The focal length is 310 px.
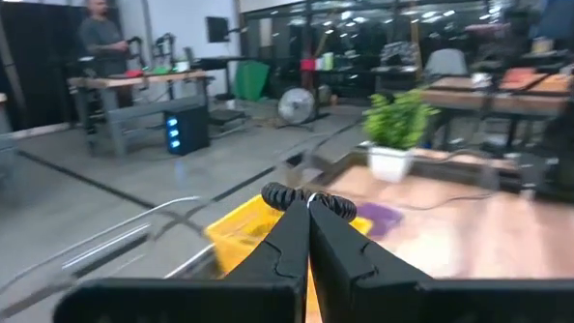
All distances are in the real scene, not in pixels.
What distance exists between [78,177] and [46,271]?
4.863 feet

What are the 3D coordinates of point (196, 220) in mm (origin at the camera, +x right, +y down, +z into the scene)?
(-613, 403, 2103)

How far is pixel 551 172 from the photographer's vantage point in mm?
516

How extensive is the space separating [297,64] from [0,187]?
12.463 ft

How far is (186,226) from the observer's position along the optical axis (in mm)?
2038

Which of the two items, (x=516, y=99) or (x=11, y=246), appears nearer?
(x=516, y=99)

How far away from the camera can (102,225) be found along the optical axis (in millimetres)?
2062

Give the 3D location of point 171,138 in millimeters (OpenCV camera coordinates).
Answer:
(-1276, -250, 3421)

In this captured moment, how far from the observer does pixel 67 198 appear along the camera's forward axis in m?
2.448

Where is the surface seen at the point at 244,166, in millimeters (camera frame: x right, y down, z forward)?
(-417, 53, 3088)

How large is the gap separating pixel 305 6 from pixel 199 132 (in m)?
2.455

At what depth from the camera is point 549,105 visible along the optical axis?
146.8 cm

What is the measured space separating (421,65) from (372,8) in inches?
42.92

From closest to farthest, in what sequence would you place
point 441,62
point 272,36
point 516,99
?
1. point 516,99
2. point 441,62
3. point 272,36

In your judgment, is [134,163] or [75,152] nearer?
[134,163]

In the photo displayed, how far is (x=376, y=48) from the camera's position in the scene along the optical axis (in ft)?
14.075

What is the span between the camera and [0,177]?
99.59 inches

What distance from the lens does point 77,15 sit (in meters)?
3.916

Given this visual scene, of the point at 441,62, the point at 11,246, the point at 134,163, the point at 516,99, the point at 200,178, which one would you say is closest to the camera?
the point at 516,99

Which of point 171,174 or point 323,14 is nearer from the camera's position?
point 171,174

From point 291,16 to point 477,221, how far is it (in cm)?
470.1

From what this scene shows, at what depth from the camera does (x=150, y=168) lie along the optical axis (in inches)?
120.51

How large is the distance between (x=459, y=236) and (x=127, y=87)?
352.2 cm
